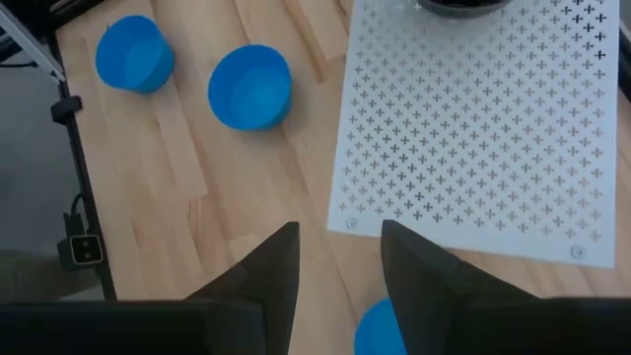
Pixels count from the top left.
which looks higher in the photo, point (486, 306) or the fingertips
The fingertips.
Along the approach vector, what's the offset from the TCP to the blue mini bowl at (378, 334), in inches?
7.6 inches.
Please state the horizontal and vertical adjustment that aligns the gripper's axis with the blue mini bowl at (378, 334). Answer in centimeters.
Right by 6.7 centimeters; down by 25.0 centimeters.
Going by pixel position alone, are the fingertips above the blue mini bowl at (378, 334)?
Yes.
